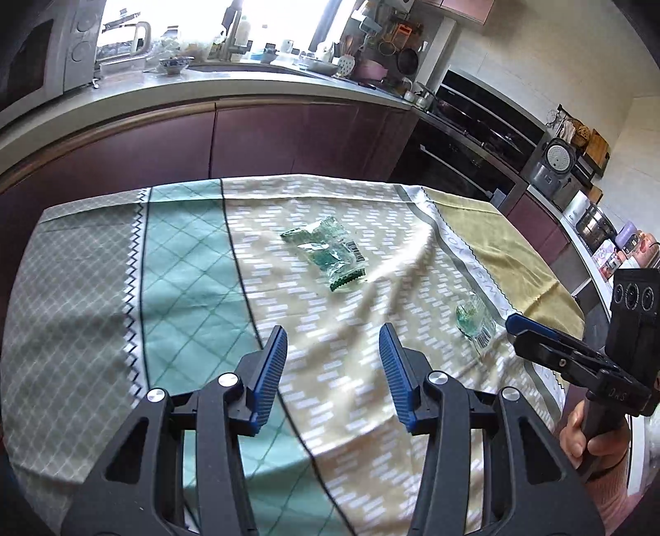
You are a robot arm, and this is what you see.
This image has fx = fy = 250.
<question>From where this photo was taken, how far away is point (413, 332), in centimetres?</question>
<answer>22.2cm</answer>
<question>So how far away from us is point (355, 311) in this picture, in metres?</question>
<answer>0.210m</answer>
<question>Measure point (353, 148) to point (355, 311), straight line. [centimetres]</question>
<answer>111.2cm</answer>
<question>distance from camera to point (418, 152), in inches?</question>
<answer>59.8in</answer>
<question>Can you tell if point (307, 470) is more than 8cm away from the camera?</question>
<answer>yes</answer>
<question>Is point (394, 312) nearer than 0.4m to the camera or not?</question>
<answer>yes</answer>
